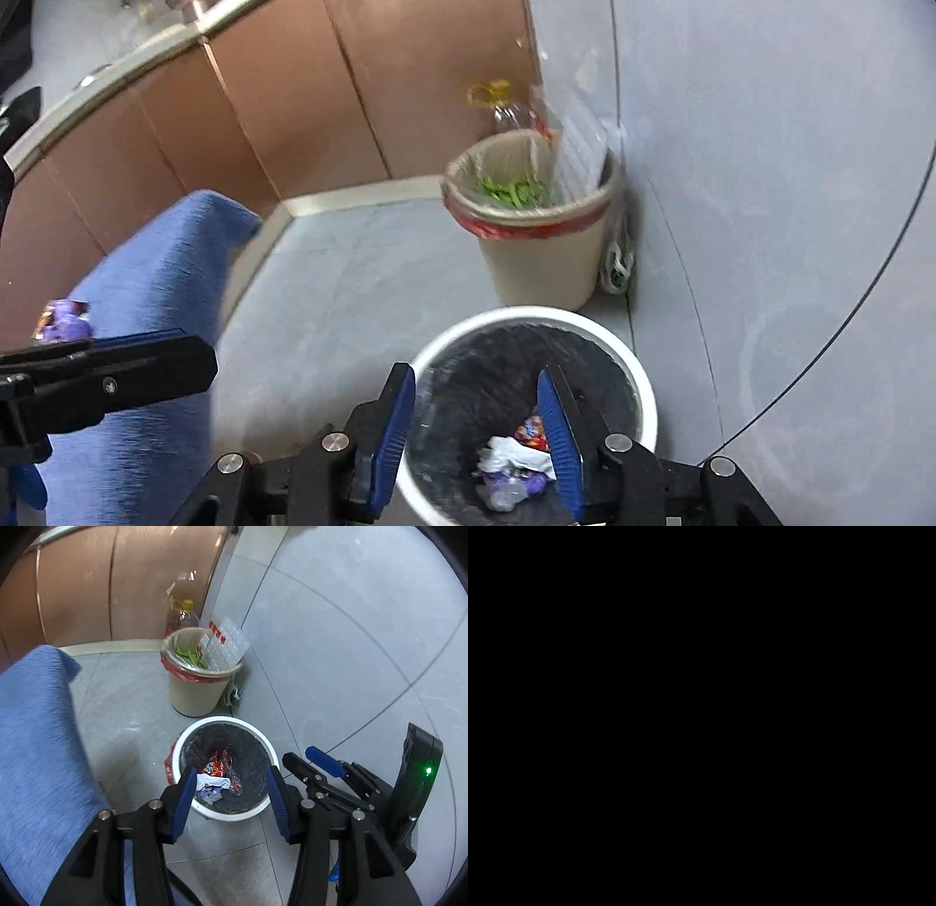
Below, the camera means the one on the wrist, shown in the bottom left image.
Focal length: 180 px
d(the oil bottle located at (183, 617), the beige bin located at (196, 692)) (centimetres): 36.1
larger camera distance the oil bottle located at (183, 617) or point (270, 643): oil bottle located at (183, 617)
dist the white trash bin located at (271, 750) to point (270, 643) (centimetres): 32.3
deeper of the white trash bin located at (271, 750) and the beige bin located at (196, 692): beige bin
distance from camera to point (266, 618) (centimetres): 51.2
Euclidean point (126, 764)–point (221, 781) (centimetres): 34.6
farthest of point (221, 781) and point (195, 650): point (195, 650)
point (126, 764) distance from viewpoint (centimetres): 54.4
